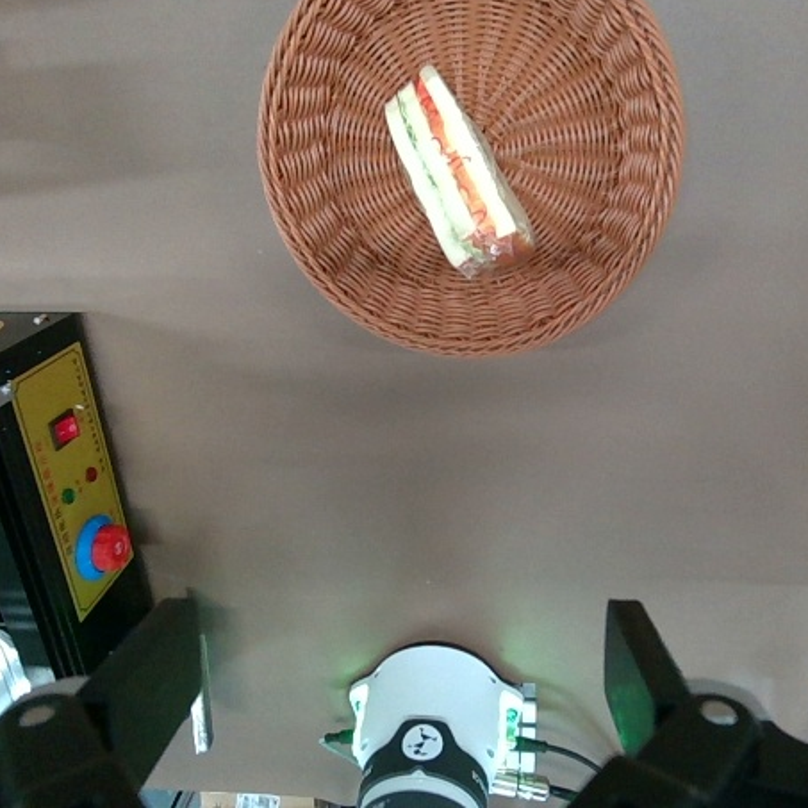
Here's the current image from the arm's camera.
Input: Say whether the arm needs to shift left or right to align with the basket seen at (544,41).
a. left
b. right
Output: b. right
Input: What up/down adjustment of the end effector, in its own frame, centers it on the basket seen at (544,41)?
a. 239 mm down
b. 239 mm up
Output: b. 239 mm up
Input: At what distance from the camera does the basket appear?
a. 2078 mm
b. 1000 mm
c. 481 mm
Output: c. 481 mm
